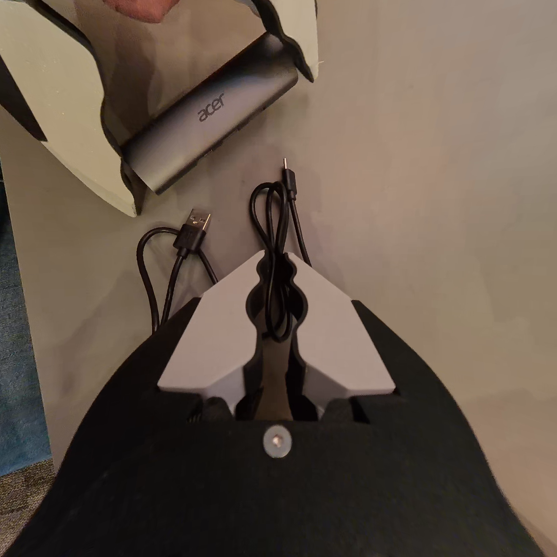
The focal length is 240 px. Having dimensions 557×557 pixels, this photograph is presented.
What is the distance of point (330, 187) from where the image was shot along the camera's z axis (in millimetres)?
159

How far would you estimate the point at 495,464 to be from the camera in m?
0.152

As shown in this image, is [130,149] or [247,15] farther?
[247,15]

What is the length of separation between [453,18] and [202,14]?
0.175m

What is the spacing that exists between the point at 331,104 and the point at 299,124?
0.086 feet

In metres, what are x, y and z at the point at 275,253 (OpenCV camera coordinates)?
(-0.002, -0.016, 0.150)

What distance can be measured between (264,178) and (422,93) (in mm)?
124

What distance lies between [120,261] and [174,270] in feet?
0.133

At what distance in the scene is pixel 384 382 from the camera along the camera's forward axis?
66 mm

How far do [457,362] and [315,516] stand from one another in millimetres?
159

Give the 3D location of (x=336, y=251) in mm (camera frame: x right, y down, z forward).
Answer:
(38, -18, 157)

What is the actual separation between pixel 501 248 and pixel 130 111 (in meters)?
0.261

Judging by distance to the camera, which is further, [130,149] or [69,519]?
[130,149]

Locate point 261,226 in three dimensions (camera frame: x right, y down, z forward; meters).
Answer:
(-0.012, -0.034, 0.156)

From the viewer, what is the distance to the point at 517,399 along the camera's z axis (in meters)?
0.155

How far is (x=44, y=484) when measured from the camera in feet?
2.600

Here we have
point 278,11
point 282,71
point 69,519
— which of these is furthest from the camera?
point 282,71

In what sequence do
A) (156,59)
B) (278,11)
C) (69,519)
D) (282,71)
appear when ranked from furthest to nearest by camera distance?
(156,59) > (282,71) > (278,11) > (69,519)

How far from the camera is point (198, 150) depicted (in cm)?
13.3

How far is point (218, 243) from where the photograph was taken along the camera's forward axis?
6.08 inches

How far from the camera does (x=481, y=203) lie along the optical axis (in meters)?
0.162

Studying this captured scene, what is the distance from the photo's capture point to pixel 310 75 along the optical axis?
0.143m
